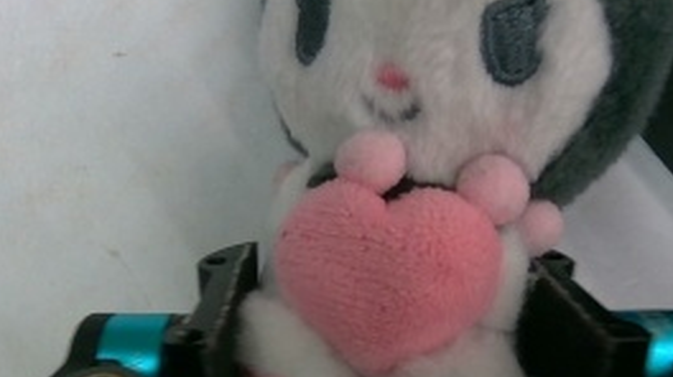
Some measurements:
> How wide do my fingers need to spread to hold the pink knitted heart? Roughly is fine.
1 in
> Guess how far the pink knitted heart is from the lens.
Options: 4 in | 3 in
3 in
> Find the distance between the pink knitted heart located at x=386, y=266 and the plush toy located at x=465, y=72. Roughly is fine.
1 in
